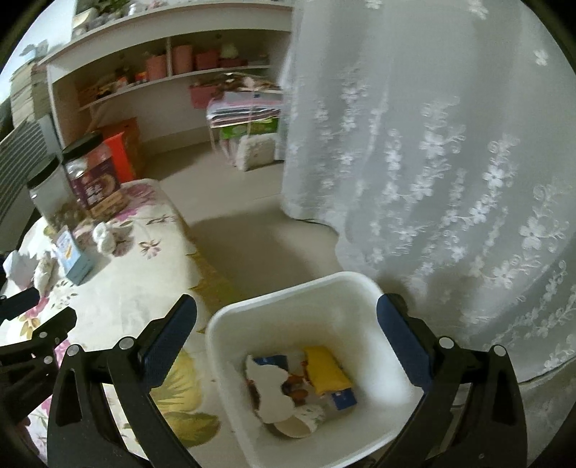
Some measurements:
> What's the camera depth reading for the white bin @ (360, 284)? A rough figure will do.
29 centimeters
> How far off is the white bin @ (360, 284) from the surface at (372, 328)? A rough figure will do.
7 centimeters
> I'm wondering how far the surface at (118, 206) is from the surface at (205, 320). A rough figure will do.
31 centimeters
> Between the surface at (176, 157) and the surface at (327, 414), how far is it? A rough figure will do.
127 centimeters
> Which is at less depth: the surface at (217, 109) or the surface at (372, 328)?
the surface at (372, 328)
> What's the distance from my viewpoint to the surface at (327, 414)? A rough figure will do.
33 centimeters
> What's the as-the-crow-flies distance from the surface at (217, 109) to the surface at (285, 409)? A rough figure will do.
99 centimeters
